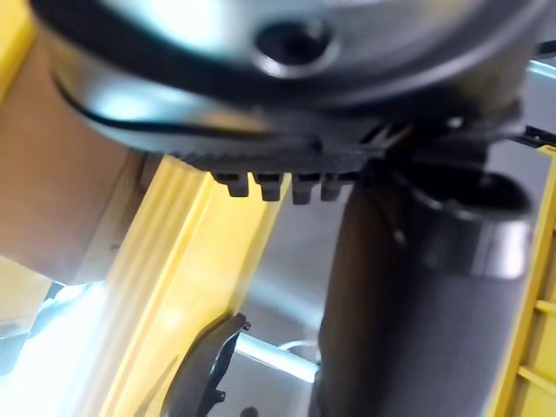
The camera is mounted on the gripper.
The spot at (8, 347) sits 25.6 inches from the camera.
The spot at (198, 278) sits 11.5 inches from the camera.
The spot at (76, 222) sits 17.3 inches from the camera.
